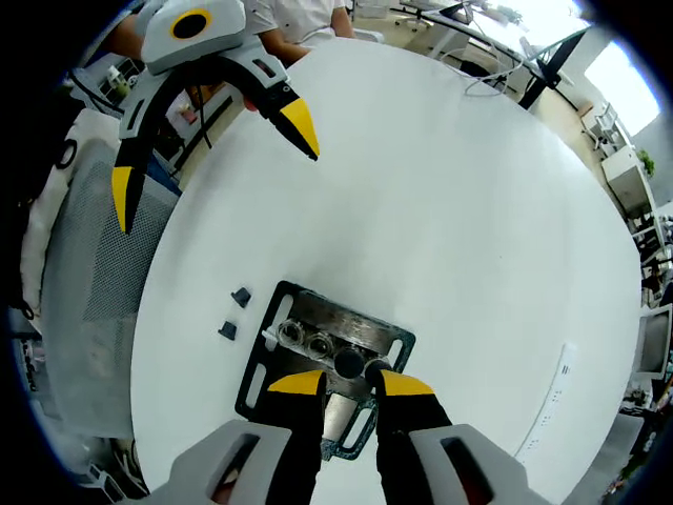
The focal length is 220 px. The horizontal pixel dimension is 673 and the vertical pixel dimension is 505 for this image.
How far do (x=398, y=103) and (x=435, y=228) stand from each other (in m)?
0.196

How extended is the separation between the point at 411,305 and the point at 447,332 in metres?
0.048

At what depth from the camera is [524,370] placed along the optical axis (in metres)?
0.189

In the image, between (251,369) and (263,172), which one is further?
(263,172)

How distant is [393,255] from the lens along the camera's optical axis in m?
0.212

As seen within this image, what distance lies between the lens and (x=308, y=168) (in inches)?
8.96

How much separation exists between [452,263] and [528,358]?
0.168 metres

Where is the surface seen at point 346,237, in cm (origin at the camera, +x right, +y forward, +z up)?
(0.1, 21.5, 2.8)

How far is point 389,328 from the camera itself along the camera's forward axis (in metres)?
0.160

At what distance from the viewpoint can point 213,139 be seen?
3.559 ft

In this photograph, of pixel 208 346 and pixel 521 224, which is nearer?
pixel 208 346

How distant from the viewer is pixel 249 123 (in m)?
0.242

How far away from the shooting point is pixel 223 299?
0.203 meters

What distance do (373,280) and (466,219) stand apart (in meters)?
0.127

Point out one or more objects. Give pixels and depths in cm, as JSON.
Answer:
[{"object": "stopper", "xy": [347, 364], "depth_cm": 13.3}]

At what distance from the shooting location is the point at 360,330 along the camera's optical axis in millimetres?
158

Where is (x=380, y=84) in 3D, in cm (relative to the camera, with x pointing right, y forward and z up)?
(5.3, 25.7, 28.1)
